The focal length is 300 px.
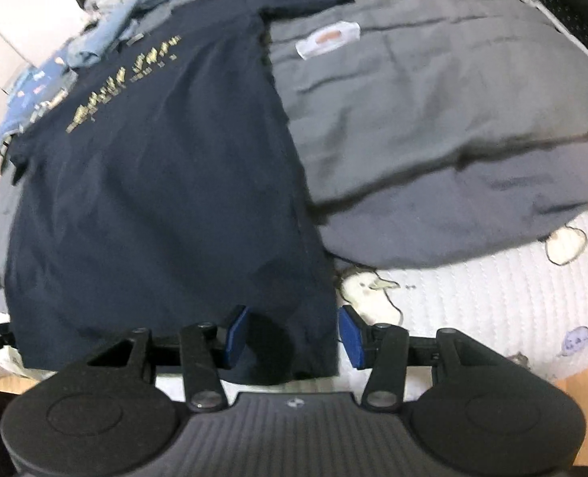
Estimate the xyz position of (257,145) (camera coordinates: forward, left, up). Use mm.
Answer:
(212, 27, 68)

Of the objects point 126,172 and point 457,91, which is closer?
point 457,91

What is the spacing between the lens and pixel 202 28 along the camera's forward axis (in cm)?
34.5

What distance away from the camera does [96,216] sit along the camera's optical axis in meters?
0.244

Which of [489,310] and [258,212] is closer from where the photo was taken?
[489,310]

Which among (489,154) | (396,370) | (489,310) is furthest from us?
(489,154)

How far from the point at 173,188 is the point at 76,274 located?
0.458ft

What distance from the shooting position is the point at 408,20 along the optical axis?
22.7cm

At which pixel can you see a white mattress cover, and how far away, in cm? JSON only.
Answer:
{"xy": [499, 301], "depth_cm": 15.1}

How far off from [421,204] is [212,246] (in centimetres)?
14.2

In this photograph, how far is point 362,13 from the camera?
0.838 ft

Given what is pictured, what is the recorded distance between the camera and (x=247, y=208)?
200 millimetres

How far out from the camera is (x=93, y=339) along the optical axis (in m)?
0.216

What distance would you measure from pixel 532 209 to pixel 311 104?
18.1 centimetres

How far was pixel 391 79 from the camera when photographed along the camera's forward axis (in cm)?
20.0

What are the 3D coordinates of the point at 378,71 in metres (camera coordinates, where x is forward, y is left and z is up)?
(0.206, -0.067, 0.134)

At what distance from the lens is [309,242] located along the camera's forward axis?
18.5 centimetres

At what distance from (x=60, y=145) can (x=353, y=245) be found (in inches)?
19.21
